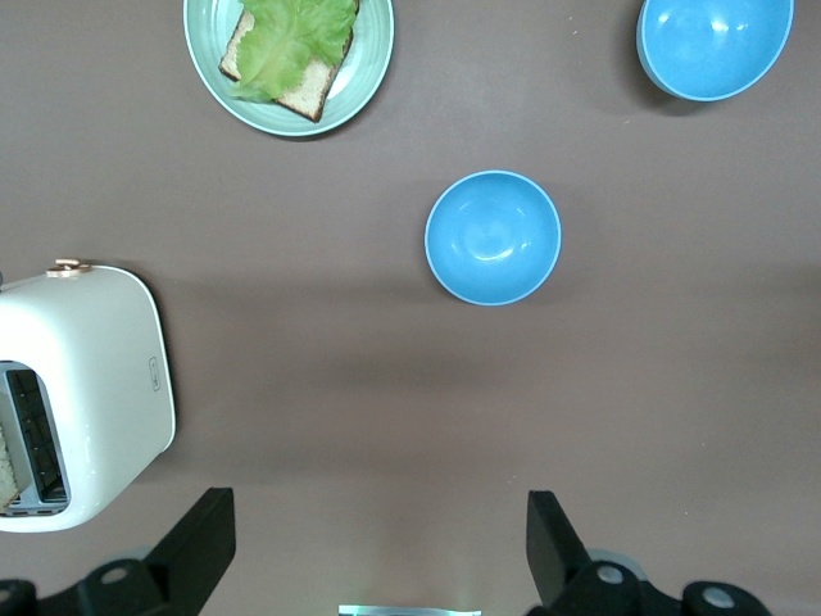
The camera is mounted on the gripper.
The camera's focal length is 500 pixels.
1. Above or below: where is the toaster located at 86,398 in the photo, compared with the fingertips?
In the photo, the toaster located at 86,398 is above the fingertips.
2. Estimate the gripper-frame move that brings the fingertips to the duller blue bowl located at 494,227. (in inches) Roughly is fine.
The TCP reaches the duller blue bowl located at 494,227 after a tool-frame translation of 4 inches right, 5 inches up and 15 inches forward.
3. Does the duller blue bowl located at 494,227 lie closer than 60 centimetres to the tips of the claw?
Yes.
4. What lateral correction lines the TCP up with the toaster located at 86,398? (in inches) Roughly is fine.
The horizontal offset in the image from the tool tip to the toaster located at 86,398 is 11 inches left.
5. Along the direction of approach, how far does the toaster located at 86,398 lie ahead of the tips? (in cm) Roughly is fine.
The remaining forward travel before the fingers are even with the toaster located at 86,398 is 26 centimetres.
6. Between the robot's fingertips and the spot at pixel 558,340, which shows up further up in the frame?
The spot at pixel 558,340 is further up in the frame.
